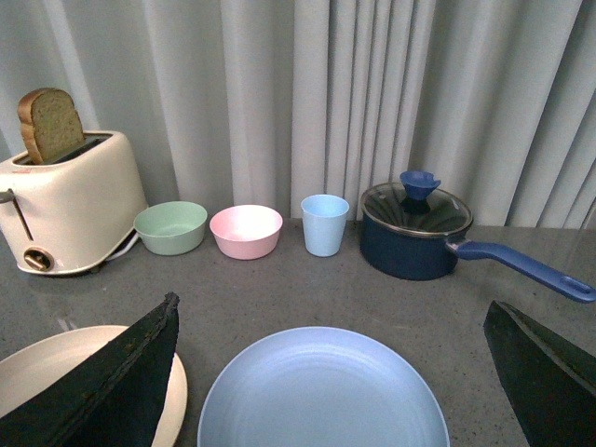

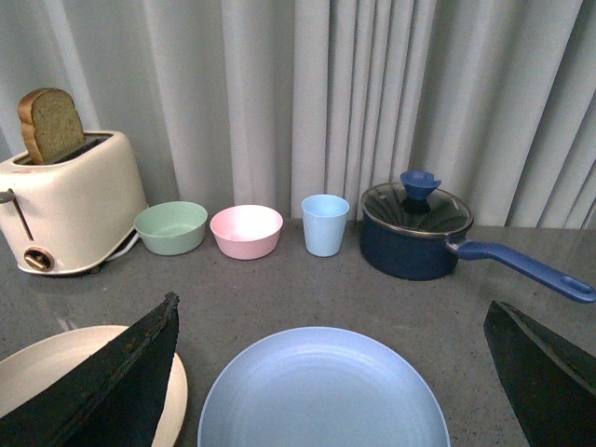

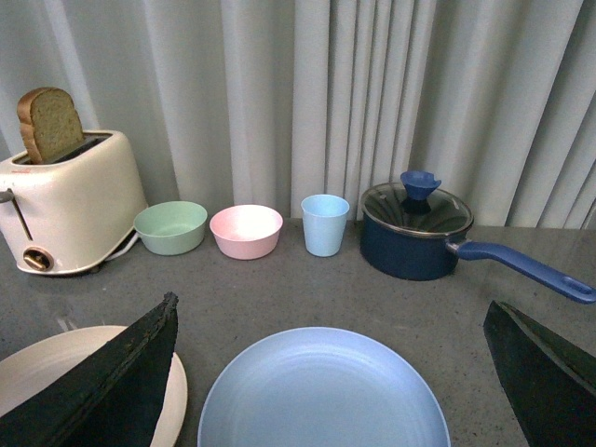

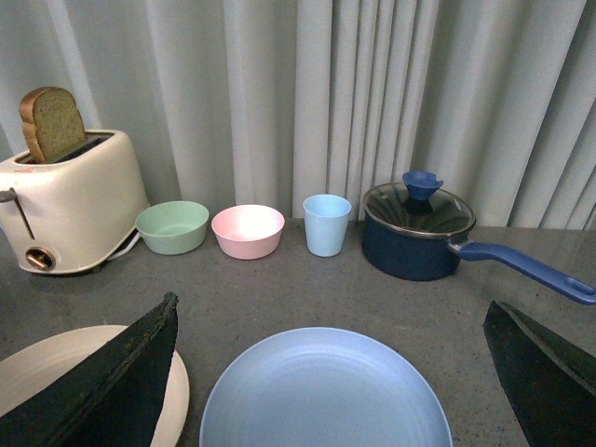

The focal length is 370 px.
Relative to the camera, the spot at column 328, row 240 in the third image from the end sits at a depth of 0.579 m.
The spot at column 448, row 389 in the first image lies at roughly 0.395 m from the camera.
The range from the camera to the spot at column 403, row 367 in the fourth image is 0.389 m.
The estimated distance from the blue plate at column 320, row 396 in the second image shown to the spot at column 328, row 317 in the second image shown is 0.120 m.
